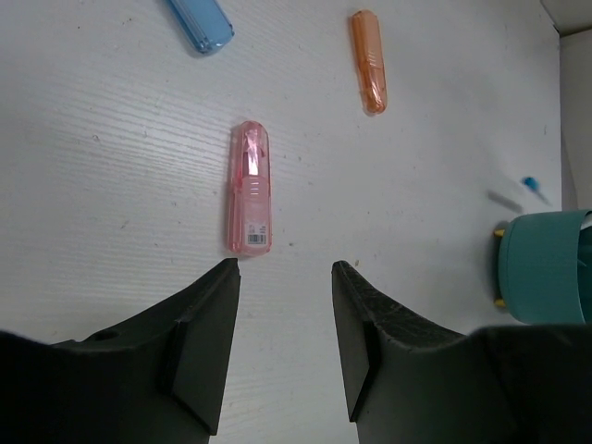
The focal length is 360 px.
Let me check the distance from the point at (338,170) to the point at (565,275). Report lengths in cm. Roughly is fine. Tell me briefly.
About 29 centimeters, straight-line.
How far off is the point at (205,413) from the point at (166,387) in cm? Roughly is fine. Tell me briefly.
That's roughly 3 centimeters.
Give me the depth of the point at (166,387). Report lengths in cm. Roughly is fine. Tell me briefly.
It's 7 centimeters away.
What depth does the camera see the point at (205,413) at in cm? Roughly is fine. Tell me briefly.
The point at (205,413) sits about 10 centimeters away.
Depth estimate for the point at (181,221), please. Report lengths in cm. Roughly is fine. Tell me briefly.
About 21 centimeters from the camera.
closer one? the point at (104,293) / the point at (198,33)
Tell me briefly.
The point at (104,293) is closer.
